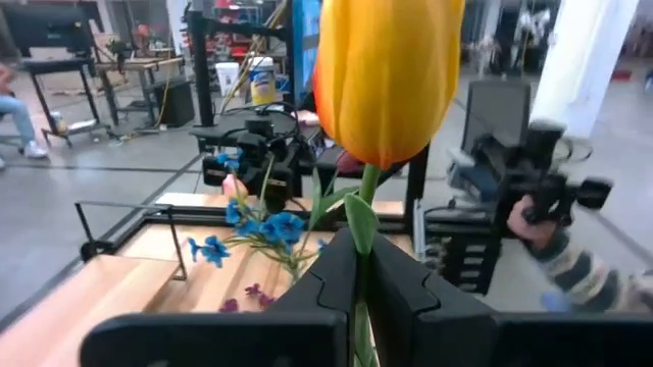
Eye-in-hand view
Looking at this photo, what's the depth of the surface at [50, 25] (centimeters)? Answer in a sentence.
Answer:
The surface at [50, 25] sits 344.1 cm from the camera.
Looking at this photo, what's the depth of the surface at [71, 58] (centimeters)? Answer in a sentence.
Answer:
The surface at [71, 58] sits 367.3 cm from the camera.
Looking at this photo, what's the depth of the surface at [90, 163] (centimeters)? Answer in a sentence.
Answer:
The surface at [90, 163] sits 346.8 cm from the camera.
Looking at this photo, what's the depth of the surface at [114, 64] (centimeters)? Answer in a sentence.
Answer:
The surface at [114, 64] sits 440.5 cm from the camera.
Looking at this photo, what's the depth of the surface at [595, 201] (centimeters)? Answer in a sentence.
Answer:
The surface at [595, 201] sits 67.0 cm from the camera.
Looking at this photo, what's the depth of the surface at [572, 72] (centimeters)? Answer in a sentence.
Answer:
The surface at [572, 72] sits 339.9 cm from the camera.
